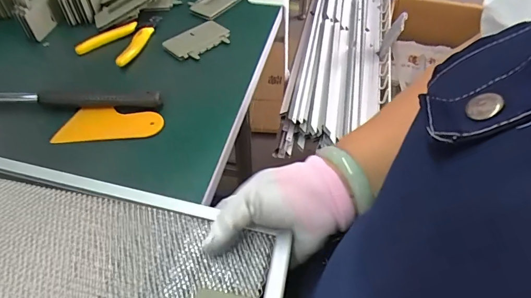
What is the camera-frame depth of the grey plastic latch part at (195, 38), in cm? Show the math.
Edges: (171, 55), (228, 29)
Physical size across the line of sight ~ 8.3 cm
Apparent size = sqrt((228 - 171)**2 + (55 - 29)**2) = 63 px
Focal length ~ 390 px
Depth = focal length * physical size / apparent size = 390 * 8.3 / 63 = 51.4 cm
